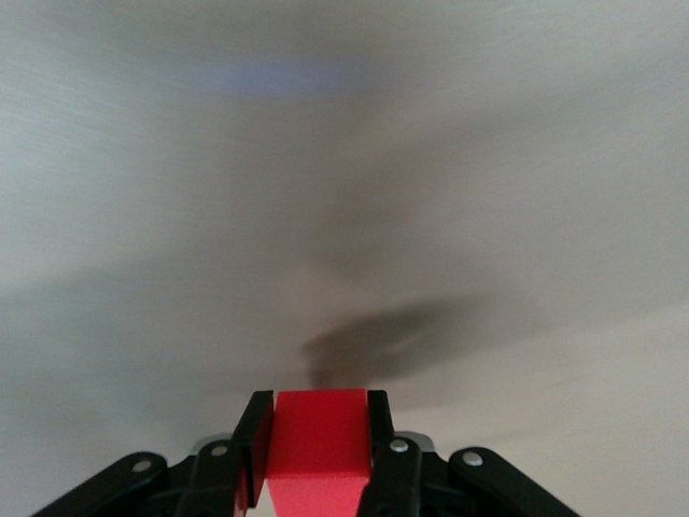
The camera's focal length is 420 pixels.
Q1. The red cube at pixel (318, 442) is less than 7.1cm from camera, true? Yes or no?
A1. no

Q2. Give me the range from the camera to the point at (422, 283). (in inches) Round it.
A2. 6

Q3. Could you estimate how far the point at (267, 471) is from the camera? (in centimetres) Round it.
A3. 13

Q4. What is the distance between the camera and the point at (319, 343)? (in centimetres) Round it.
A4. 17

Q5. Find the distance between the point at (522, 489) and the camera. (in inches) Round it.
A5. 4

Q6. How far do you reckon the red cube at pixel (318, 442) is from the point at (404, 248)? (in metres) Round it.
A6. 0.07

